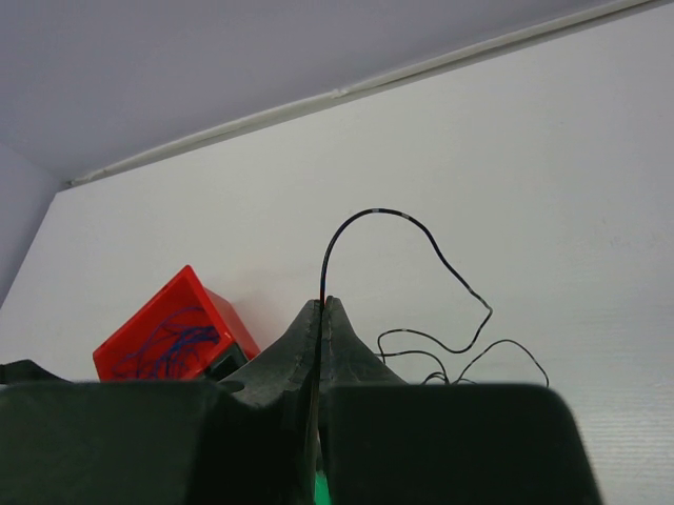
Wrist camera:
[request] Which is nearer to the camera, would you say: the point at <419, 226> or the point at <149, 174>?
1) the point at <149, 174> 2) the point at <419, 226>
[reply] 2)
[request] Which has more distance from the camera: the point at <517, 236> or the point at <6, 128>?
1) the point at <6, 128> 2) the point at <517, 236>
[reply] 1)
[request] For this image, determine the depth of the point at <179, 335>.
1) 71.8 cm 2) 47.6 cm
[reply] 2)
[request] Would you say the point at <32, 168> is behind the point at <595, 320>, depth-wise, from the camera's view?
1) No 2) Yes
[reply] 2)
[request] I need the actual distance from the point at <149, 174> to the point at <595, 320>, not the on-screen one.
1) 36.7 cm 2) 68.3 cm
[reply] 2)
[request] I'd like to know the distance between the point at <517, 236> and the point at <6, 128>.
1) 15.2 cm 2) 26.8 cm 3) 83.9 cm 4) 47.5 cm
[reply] 3)
